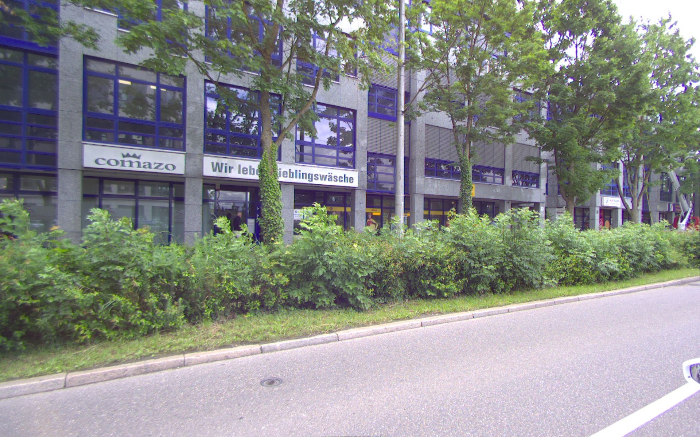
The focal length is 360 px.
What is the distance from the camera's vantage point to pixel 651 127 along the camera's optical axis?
21120 millimetres

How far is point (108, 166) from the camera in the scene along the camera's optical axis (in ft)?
40.2

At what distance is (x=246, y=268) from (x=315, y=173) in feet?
36.4

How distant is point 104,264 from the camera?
4.23m

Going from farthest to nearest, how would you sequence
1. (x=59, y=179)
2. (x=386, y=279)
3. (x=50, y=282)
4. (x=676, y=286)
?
1. (x=59, y=179)
2. (x=676, y=286)
3. (x=386, y=279)
4. (x=50, y=282)

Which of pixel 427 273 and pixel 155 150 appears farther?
pixel 155 150

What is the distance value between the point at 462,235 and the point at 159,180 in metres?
13.2

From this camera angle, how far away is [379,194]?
2131 centimetres

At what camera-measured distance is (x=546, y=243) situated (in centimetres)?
935

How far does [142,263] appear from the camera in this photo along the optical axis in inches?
179

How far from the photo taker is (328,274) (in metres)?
5.68

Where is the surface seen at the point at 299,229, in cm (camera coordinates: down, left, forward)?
(13, 81, 542)

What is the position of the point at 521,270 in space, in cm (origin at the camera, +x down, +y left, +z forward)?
(105, -377, 804)

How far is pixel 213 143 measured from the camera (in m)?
14.1

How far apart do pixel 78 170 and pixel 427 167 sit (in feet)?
50.9

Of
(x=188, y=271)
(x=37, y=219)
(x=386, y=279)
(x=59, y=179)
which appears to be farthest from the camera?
(x=37, y=219)

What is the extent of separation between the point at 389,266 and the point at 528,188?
21.6 metres

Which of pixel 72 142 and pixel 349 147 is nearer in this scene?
pixel 72 142

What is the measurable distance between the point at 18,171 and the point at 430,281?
15270 millimetres

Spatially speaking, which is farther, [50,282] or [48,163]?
[48,163]

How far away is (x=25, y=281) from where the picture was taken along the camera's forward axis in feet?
12.4

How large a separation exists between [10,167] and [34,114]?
8.48ft

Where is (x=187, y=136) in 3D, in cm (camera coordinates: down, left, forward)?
(-305, 621, 1350)
